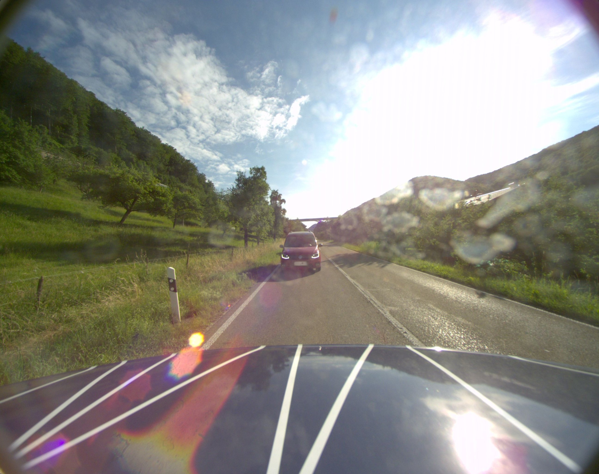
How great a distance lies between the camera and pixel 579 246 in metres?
7.68

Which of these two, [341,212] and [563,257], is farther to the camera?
[341,212]

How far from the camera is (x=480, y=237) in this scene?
913 centimetres

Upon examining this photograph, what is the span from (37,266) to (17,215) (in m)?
9.72

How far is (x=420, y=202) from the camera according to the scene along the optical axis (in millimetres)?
19145

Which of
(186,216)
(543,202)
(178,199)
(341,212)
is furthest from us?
(341,212)

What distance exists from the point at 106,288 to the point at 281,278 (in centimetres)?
532

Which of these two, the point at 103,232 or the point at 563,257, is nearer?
the point at 563,257

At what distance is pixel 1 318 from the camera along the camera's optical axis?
403cm

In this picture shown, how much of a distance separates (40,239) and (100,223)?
28.6ft

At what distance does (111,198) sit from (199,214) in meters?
8.90

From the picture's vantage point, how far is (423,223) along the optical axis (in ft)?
59.8

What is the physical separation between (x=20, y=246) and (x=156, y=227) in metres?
16.0

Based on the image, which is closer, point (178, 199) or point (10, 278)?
point (10, 278)

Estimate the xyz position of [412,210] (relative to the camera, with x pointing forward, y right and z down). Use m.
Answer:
(18.97, 10.08, -2.62)

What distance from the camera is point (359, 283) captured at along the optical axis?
23.5 ft

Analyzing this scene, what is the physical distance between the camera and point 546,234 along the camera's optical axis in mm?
8282

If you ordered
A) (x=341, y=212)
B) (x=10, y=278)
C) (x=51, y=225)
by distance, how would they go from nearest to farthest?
1. (x=10, y=278)
2. (x=51, y=225)
3. (x=341, y=212)

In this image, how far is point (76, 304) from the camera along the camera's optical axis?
5.09m

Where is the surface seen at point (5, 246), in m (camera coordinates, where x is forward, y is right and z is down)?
(9.98, -14.01, 0.34)

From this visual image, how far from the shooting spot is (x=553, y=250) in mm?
7807

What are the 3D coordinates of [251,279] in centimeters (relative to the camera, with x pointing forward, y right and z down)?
(811, -190, 156)

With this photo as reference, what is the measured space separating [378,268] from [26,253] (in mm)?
16931
